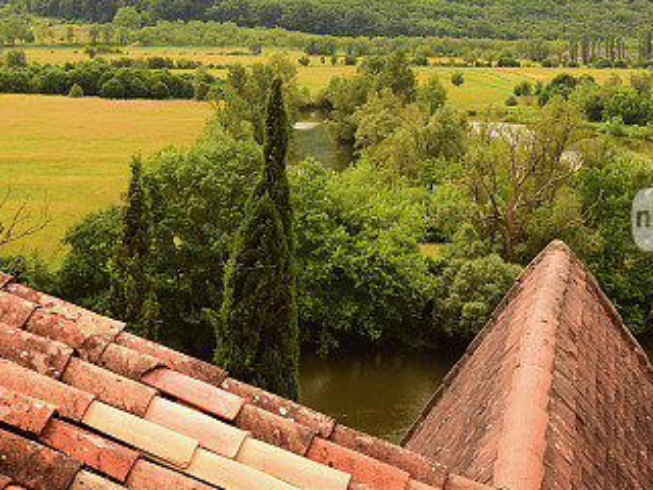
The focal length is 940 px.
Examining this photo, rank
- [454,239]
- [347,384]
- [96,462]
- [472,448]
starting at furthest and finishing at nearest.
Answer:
[454,239] > [347,384] > [472,448] > [96,462]

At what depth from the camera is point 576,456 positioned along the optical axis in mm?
5962

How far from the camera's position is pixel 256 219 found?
2156cm

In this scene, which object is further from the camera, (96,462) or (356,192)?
(356,192)

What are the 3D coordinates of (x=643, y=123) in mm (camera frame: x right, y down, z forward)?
(22317, -8622, 67489)

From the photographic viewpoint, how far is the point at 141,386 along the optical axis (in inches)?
125

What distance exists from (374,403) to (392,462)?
25.6 meters

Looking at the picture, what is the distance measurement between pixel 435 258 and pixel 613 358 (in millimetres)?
25811

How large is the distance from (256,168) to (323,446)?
29633 millimetres

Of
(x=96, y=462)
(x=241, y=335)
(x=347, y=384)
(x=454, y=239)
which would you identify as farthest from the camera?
(x=454, y=239)

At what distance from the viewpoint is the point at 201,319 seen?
3003cm

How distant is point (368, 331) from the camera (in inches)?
1267

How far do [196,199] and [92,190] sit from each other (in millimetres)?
14973

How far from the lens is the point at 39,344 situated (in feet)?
10.7

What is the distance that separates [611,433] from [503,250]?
29.0m

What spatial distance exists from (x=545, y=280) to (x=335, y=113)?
5923cm

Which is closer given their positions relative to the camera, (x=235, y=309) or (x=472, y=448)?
(x=472, y=448)

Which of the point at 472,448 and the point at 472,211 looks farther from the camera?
the point at 472,211

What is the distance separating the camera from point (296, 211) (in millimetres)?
32229

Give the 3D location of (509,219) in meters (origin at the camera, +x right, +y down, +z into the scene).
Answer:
(6.76, -0.97, 35.37)

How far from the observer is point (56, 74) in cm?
7310

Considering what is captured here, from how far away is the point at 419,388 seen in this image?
2987 cm

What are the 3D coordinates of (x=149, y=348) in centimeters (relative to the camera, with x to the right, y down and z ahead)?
(-68, 39, 354)
